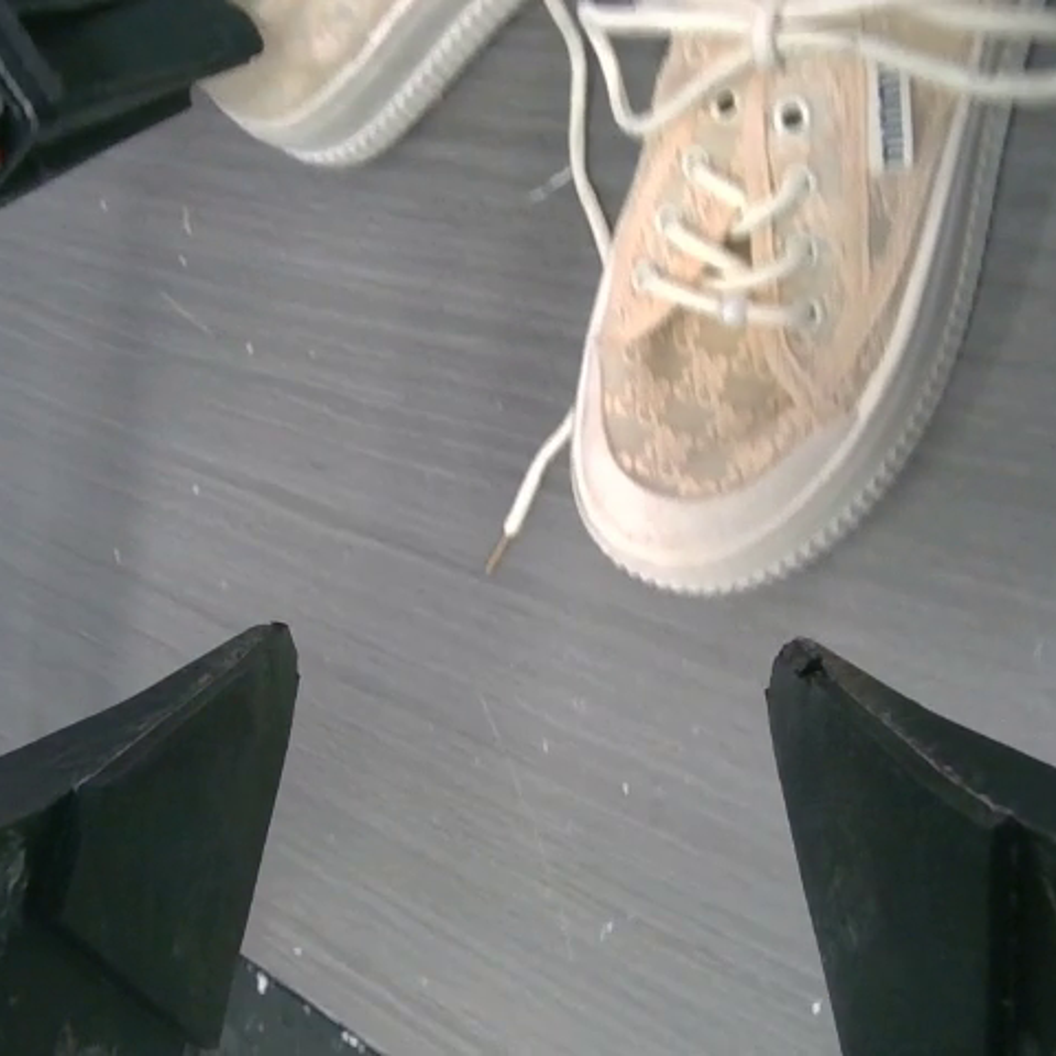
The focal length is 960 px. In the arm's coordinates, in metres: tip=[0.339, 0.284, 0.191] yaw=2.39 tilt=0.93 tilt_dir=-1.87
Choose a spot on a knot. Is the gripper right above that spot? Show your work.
Knot: pixel (762, 53)
Spot straight below the gripper: (785, 572)
Error right in the image ≈ 0.003 m
Error up in the image ≈ 0.131 m
Image right, in the arm's axes = (cos(yaw), sin(yaw)) = (cos(2.39), sin(2.39)) = (-0.731, 0.683)
Image up, in the arm's axes = (-sin(yaw), cos(yaw)) = (-0.683, -0.731)
Move = error right × image right + error up × image up = 0.003 × (-0.731, 0.683) + 0.131 × (-0.683, -0.731) = (-0.092, -0.094) m
Goal = tip + move = (0.339, 0.284) + (-0.092, -0.094) = (0.247, 0.190) m
Distance to move = √((-0.092)² + (-0.094)²) = 0.132 m
Lined up (within 0.02 m)? 0.132 ≥ 0.02, so no
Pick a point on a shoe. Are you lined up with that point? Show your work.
Shoe: pixel (361, 64)
Spot straight below the gripper: (785, 572)
Error right in the image ≈ -0.143 m
Error up in the image ≈ 0.166 m
Image right, in the arm's axes = (cos(yaw), sin(yaw)) = (cos(2.39), sin(2.39)) = (-0.731, 0.683)
Image up, in the arm's axes = (-sin(yaw), cos(yaw)) = (-0.683, -0.731)
Move = error right × image right + error up × image up = -0.143 × (-0.731, 0.683) + 0.166 × (-0.683, -0.731) = (-0.009, -0.219) m
Goal = tip + move = (0.339, 0.284) + (-0.009, -0.219) = (0.330, 0.065) m
Distance to move = √((-0.009)² + (-0.219)²) = 0.219 m
Lined up (within 0.02 m)? 0.219 ≥ 0.02, so no
